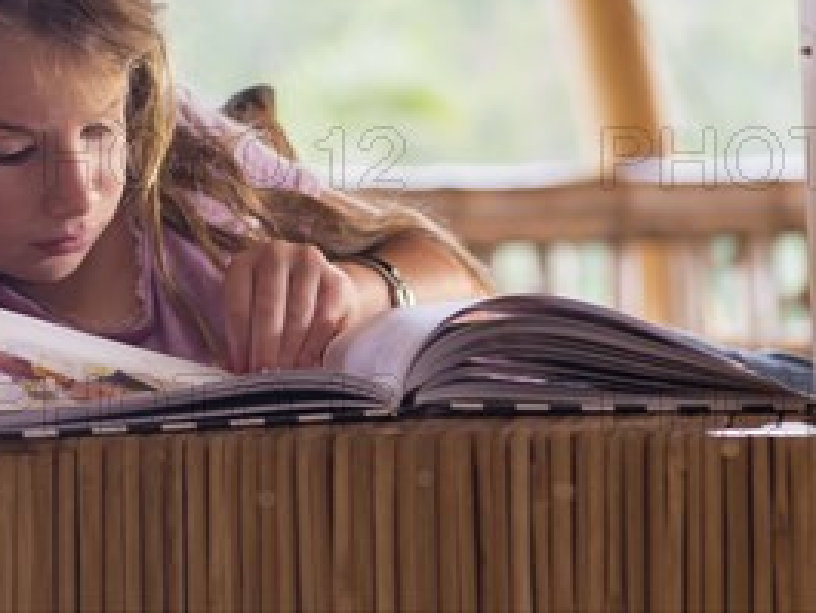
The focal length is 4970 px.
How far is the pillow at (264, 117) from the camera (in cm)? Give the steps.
Endpoints: (222, 105), (298, 159)
Real size ≈ 6.6 cm
Size in pixels = √((298 − 222)² + (159 − 105)²) = 93 px
Distance from the camera = focal length × real size / size in pixels = 4970 × 6.6 / 93 = 352.7 cm
